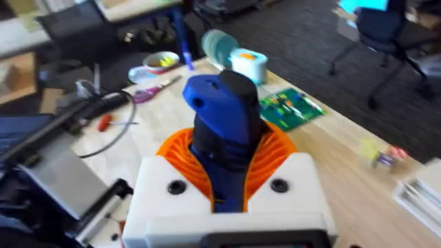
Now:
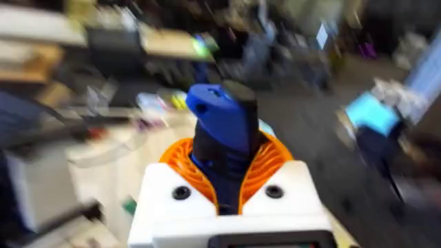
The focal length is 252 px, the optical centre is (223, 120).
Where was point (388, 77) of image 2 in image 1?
out of view
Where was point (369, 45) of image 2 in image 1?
out of view
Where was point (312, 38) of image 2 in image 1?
out of view
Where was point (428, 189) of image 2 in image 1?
out of view
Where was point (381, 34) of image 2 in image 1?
out of view
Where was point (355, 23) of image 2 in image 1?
out of view
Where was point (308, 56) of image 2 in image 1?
out of view
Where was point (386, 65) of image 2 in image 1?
out of view
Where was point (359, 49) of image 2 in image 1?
out of view
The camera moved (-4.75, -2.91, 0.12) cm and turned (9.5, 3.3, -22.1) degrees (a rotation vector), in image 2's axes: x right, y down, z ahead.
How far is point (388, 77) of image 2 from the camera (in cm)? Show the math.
Same point in image 1: out of view, so can't triangulate
Estimated depth ≈ 405.3 cm
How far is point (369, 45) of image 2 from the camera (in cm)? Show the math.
Same point in image 1: out of view, so can't triangulate
Estimated depth ≈ 409.3 cm
